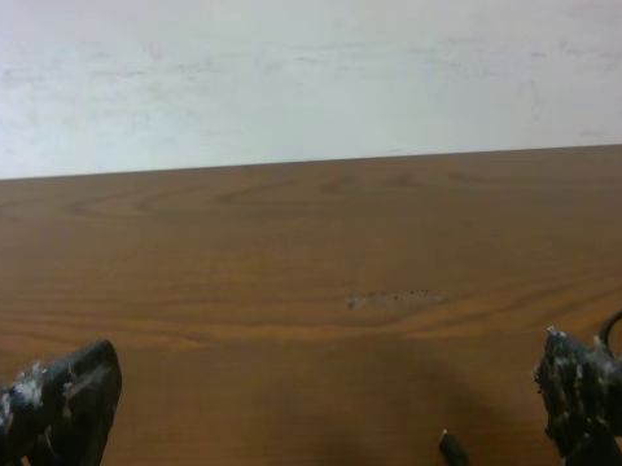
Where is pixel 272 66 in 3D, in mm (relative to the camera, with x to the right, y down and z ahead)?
(-49, -217, 547)

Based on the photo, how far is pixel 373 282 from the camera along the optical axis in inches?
14.75

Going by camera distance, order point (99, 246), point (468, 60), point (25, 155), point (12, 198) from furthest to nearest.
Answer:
point (25, 155)
point (12, 198)
point (468, 60)
point (99, 246)

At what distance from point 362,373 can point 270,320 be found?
0.090 m

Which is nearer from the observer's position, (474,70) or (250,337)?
(250,337)

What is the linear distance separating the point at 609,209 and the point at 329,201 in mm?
310

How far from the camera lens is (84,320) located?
363 mm

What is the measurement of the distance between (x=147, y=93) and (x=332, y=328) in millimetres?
426

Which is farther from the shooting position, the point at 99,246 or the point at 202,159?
the point at 202,159

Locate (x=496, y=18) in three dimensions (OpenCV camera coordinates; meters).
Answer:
(0.231, -0.267, 0.513)

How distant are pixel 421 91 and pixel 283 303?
36.4 cm

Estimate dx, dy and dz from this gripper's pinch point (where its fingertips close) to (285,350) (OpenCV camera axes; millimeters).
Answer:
(-21, 54, 222)

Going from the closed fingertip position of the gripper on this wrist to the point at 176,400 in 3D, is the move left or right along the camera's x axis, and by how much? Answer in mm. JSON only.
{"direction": "left", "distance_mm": 93}

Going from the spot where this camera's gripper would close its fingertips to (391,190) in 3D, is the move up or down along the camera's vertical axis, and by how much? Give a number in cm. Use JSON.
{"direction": "up", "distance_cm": 8.7}

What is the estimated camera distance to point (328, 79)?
55.4 centimetres

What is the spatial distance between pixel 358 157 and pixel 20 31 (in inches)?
18.29

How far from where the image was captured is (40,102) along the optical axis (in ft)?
1.893

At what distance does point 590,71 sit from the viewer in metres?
0.544

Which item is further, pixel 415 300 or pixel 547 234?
pixel 547 234

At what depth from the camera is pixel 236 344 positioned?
326mm

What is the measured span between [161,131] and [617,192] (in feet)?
1.933

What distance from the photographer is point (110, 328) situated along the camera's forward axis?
0.352 meters

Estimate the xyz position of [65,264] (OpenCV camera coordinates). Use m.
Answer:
(-0.252, 0.033, 0.436)

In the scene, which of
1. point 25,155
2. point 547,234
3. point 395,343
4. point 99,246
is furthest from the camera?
point 25,155

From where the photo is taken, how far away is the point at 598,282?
0.353 metres

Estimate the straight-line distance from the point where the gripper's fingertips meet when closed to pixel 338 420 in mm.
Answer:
190

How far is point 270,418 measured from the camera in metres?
0.270
